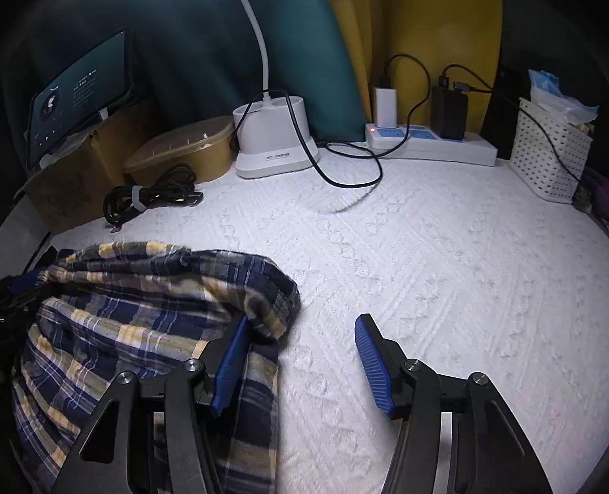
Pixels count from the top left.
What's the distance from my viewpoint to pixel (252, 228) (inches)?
8.0 inches

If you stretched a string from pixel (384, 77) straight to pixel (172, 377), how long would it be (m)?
0.356 metres

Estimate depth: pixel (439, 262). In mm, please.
154 millimetres

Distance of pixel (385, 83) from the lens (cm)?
24.5 centimetres

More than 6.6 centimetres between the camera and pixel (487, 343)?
Yes

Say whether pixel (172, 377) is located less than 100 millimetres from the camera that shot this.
Yes

